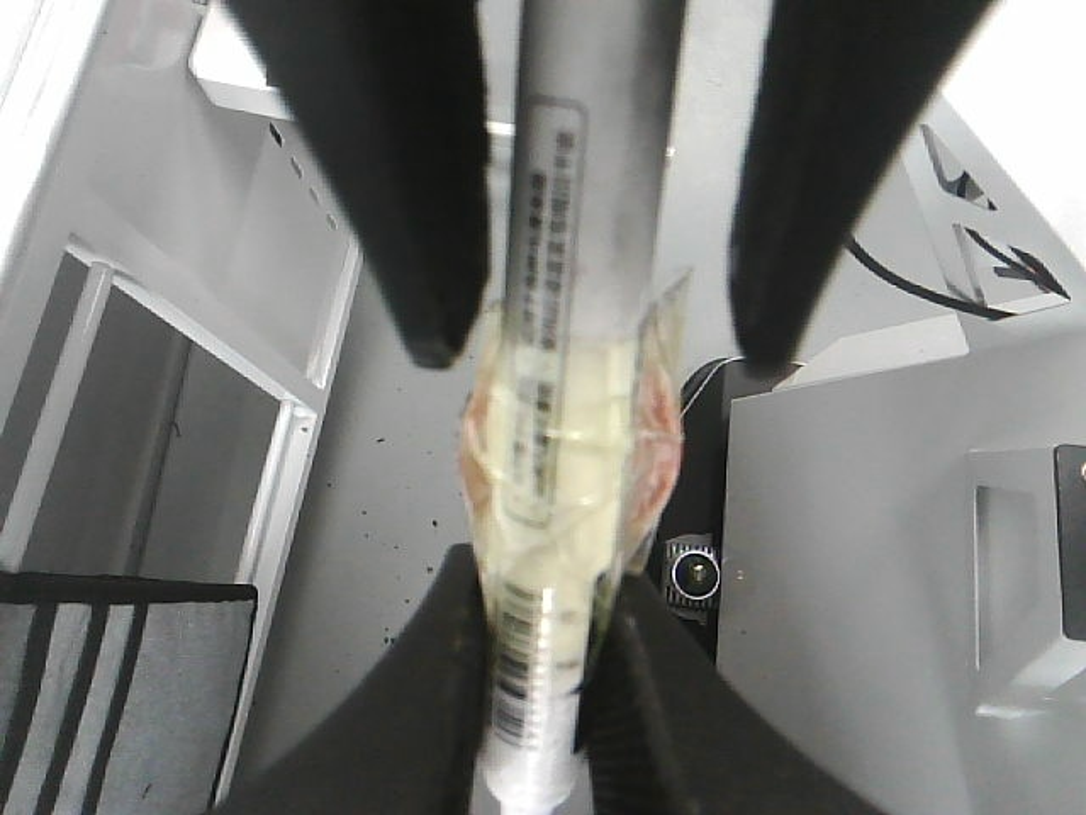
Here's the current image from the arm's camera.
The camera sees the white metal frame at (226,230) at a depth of 0.484 meters.
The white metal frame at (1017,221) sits 0.404 meters from the camera.
